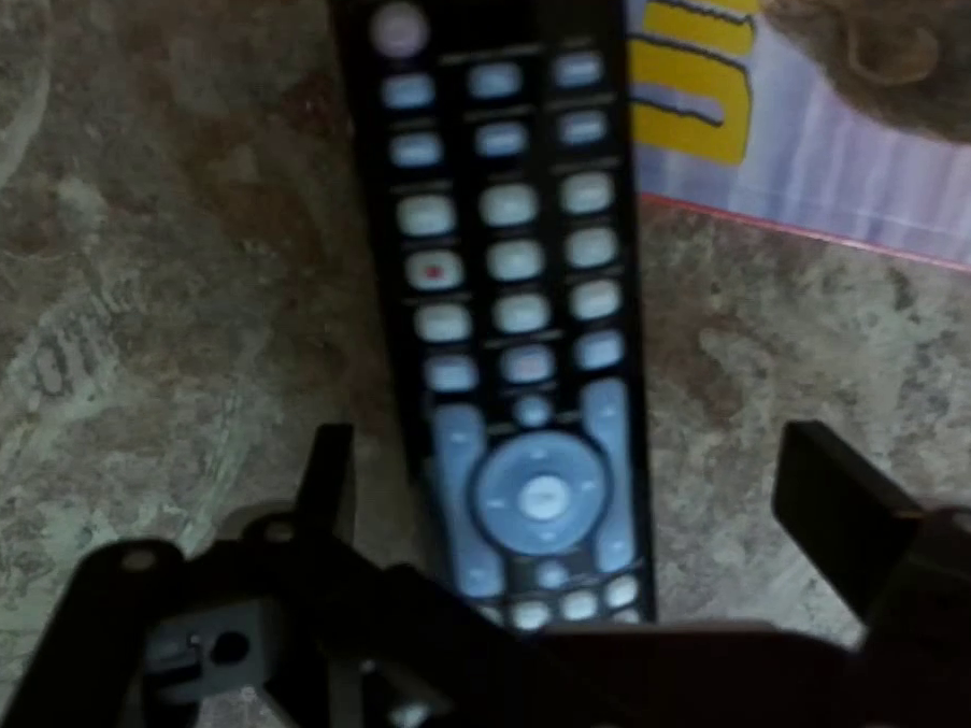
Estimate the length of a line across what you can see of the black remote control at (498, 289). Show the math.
True size ≈ 4.5 cm
Edges: (378, 294), (639, 284)
Size in the image = √((639 - 378)² + (294 - 284)²) = 261 px
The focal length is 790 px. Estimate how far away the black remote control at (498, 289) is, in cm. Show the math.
Depth = focal length × true size / size in the image = 790 × 4.5 / 261 = 13.6 cm
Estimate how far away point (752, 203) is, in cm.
15.7
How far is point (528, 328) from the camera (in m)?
0.137
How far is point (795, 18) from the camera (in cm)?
14.5
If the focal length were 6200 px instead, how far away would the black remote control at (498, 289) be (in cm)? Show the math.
Depth = focal length × true size / size in the image = 6200 × 4.5 / 261 = 106.9 cm
